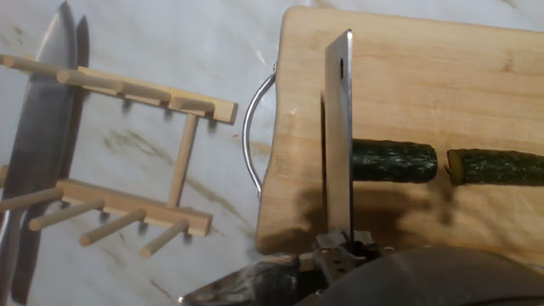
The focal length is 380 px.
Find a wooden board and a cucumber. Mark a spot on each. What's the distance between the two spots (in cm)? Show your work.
Wooden board: at (477, 93), depth ≈ 34.7 cm
Cucumber: at (495, 167), depth ≈ 32.3 cm
Gap across the image ≈ 6.6 cm
Depth gap = 34.7 - 32.3 = 2.4 cm
Distance = sqrt(gap across the image^2 + depth gap^2) = sqrt(6.6^2 + 2.4^2) = 7.0 cm
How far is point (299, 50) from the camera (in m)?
0.352
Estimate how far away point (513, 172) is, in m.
0.324
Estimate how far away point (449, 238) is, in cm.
35.6
